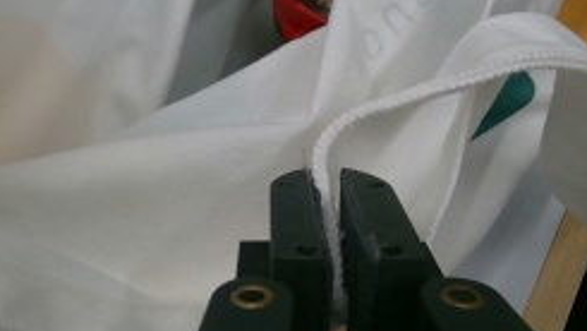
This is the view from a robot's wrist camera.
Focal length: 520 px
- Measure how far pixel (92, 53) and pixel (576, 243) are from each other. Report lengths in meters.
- 0.21 m
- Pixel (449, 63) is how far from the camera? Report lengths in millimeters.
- 131 mm
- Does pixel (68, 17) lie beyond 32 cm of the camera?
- No
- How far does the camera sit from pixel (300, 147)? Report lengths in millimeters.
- 130 mm
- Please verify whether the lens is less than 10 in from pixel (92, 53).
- Yes
